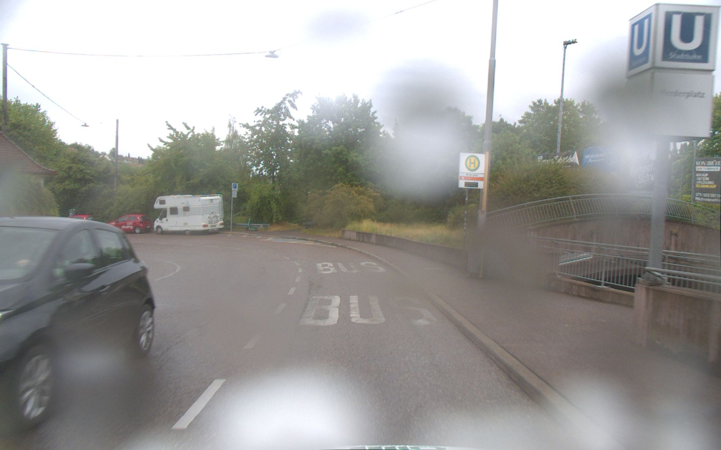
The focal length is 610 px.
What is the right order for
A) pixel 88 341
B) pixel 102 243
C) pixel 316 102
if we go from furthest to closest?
1. pixel 316 102
2. pixel 102 243
3. pixel 88 341

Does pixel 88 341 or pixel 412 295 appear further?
pixel 412 295

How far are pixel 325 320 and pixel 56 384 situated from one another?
5.47 metres

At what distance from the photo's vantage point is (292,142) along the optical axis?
49064 millimetres

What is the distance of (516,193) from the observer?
66.9 feet

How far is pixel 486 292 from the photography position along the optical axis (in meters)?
13.2

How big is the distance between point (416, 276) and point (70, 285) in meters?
12.2

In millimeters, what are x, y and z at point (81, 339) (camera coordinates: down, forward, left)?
(982, 5285, 2482)

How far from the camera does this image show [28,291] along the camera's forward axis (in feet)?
16.0

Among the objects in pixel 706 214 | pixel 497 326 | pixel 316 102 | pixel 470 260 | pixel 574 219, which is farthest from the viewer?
pixel 316 102

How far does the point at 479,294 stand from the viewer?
42.2ft

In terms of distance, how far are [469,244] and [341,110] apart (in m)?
27.8

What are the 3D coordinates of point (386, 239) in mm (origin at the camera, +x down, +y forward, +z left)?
(886, 31486, -1022)

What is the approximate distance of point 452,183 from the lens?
173 feet

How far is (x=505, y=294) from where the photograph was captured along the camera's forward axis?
12809mm

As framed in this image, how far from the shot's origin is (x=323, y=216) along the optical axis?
1685 inches

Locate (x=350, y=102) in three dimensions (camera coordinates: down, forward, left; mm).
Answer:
(-9008, 48368, 1261)

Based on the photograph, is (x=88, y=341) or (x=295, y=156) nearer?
(x=88, y=341)

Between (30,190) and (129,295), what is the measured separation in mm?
13378

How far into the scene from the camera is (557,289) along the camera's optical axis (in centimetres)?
1396

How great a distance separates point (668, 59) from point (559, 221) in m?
13.1

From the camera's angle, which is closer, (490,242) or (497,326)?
(497,326)

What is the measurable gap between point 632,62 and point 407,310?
5652 mm
